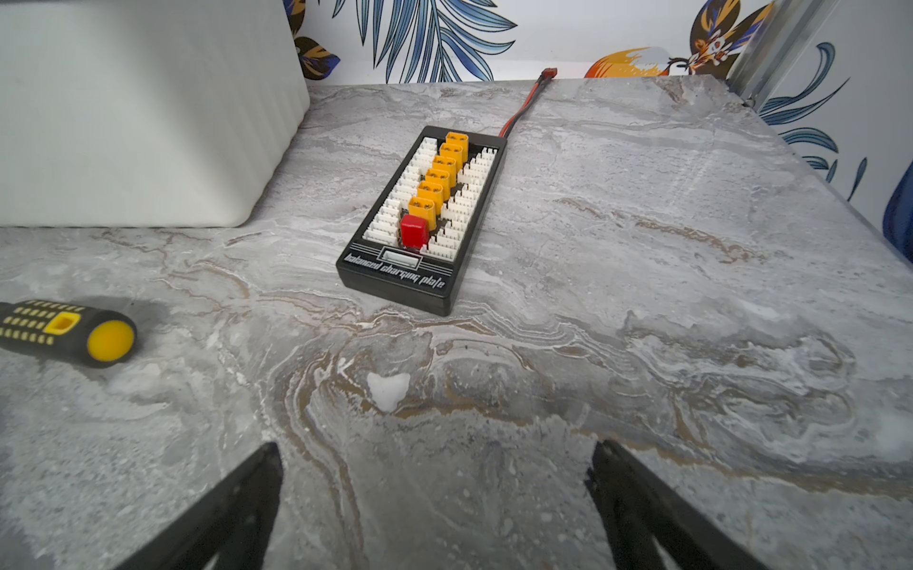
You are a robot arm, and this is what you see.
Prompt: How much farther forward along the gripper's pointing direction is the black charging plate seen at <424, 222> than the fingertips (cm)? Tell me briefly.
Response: About 11.6 cm along the axis.

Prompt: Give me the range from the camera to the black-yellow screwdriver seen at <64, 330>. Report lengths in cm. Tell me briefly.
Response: That's 14.6 cm.

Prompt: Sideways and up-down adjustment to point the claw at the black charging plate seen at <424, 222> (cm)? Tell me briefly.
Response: 1.2 cm left and 3.2 cm up.

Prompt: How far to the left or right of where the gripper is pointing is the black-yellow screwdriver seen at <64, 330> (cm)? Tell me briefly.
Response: Roughly 17.5 cm left.

